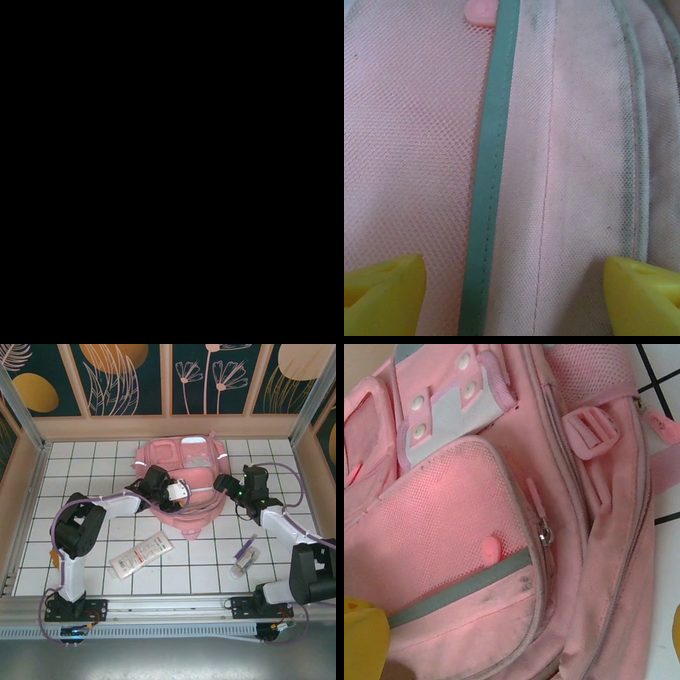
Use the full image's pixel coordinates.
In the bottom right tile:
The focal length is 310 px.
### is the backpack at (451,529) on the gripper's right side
No.

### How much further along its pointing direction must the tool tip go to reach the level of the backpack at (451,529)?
About 121mm.

